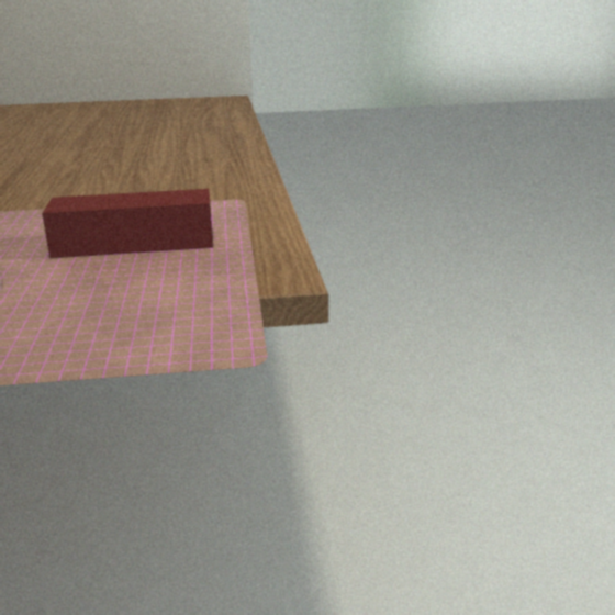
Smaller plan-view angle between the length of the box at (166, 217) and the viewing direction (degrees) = 82
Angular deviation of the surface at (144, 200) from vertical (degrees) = 90
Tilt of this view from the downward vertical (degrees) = 66
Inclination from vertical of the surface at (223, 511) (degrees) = 90
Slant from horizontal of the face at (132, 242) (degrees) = 90
